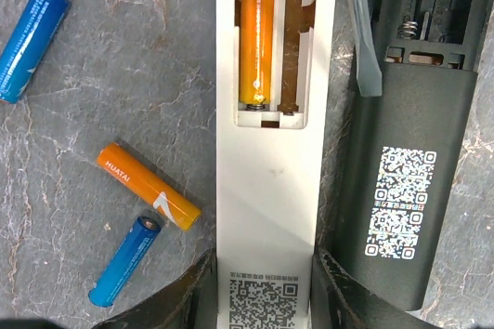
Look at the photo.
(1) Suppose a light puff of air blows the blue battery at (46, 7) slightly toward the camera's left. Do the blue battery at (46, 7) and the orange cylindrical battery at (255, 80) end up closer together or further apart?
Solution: further apart
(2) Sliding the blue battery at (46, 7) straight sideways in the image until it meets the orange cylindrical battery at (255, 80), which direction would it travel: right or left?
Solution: right
